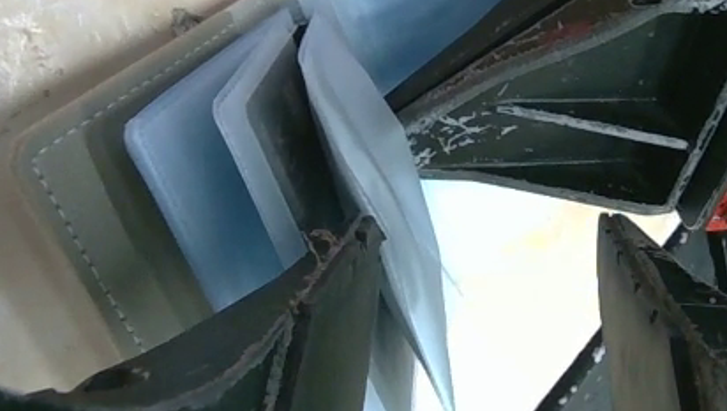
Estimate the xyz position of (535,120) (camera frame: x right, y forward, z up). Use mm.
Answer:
(41, 176, 20)

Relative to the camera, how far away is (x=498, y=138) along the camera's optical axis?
182 mm

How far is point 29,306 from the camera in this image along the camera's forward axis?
15.0cm

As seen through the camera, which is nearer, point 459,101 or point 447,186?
point 459,101

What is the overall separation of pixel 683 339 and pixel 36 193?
11.5 cm

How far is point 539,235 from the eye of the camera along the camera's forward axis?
0.894 feet

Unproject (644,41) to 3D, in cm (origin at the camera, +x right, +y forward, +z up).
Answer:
(6.4, 16.4, 3.7)

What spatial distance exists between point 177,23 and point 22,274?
0.188ft

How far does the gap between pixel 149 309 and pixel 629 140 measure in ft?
0.38

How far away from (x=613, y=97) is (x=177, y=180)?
10.0 centimetres

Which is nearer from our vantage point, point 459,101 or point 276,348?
point 276,348

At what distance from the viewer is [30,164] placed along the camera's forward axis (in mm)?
146

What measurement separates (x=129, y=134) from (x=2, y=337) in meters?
0.04

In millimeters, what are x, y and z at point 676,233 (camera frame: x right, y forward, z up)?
(157, 365, -15)

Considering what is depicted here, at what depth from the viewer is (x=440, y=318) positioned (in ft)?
0.57

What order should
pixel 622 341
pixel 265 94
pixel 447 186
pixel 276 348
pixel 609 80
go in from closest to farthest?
pixel 276 348 < pixel 622 341 < pixel 265 94 < pixel 609 80 < pixel 447 186

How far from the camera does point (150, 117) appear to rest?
14.7 centimetres

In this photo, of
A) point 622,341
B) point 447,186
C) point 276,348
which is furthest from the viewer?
point 447,186

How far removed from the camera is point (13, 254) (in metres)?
0.15

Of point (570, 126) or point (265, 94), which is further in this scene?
point (570, 126)

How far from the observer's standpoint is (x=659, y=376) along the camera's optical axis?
8.9 cm

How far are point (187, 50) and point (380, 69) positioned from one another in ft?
0.17

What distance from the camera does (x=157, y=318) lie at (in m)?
0.16
